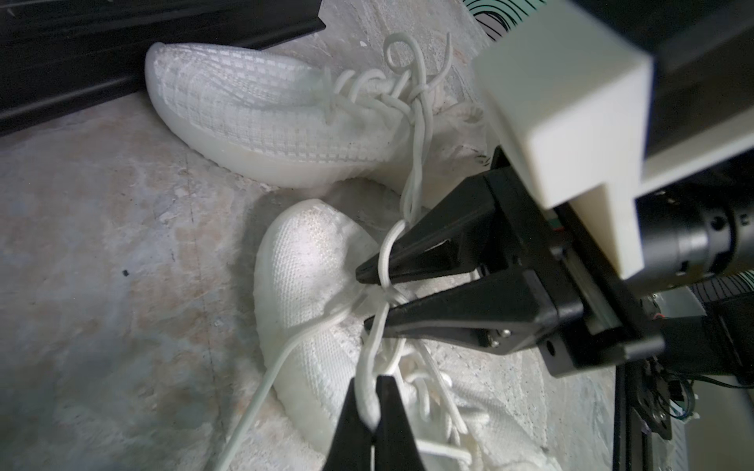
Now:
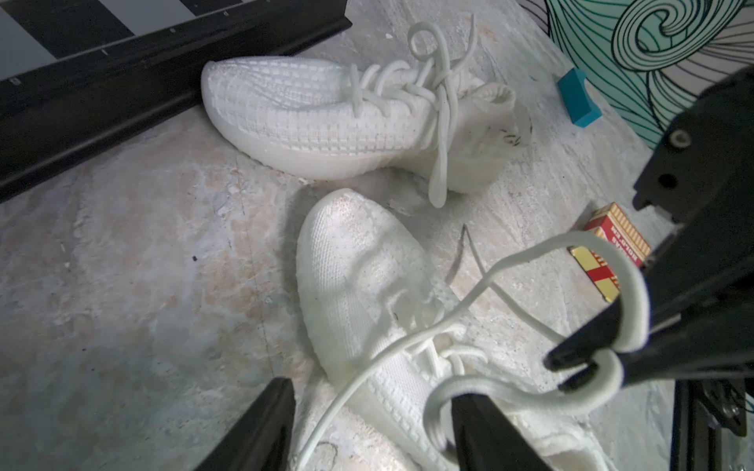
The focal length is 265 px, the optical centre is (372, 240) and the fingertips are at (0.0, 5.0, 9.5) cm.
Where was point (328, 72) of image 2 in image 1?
[298, 72]
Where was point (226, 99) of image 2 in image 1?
[176, 88]
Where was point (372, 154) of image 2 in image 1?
[343, 163]
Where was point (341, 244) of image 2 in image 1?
[307, 261]
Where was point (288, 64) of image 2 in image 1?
[253, 57]
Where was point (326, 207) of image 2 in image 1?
[293, 219]
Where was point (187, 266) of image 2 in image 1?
[115, 282]
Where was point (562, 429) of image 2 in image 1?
[523, 457]
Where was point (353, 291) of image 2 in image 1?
[319, 314]
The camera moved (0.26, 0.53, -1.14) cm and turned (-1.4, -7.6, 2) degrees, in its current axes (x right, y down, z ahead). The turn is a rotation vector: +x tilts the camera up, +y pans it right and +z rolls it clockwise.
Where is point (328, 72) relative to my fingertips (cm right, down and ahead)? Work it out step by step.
In image 1: (298, 72)
Lens distortion: small
Corrected for the turn = (298, 72) rotated by (1.4, 7.6, -2) degrees = (328, 70)
Shift in y = 70 − 72 = -2 px, too small to triangulate
Depth by eye ≈ 17.7 cm
Right of the camera ≈ -2.9 cm
Down from the camera ≈ -10.5 cm
Offset = (right, down, depth) − fingertips = (-2.9, -10.5, 17.7) − (0.0, 5.0, 9.5) = (-2.9, -15.5, 8.2) cm
Would the fingertips close on that exact spot? no
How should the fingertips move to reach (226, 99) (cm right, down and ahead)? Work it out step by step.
In image 1: (176, 88)
Lens distortion: small
Corrected for the turn = (176, 88) rotated by (1.4, 7.6, -2) degrees = (219, 98)
Shift in x = 219 − 226 = -7 px, too small to triangulate
Depth by eye ≈ 15.8 cm
Right of the camera ≈ -8.7 cm
Down from the camera ≈ -7.9 cm
Offset = (right, down, depth) − fingertips = (-8.7, -7.9, 15.8) − (0.0, 5.0, 9.5) = (-8.7, -12.9, 6.3) cm
Would the fingertips close on that exact spot? no
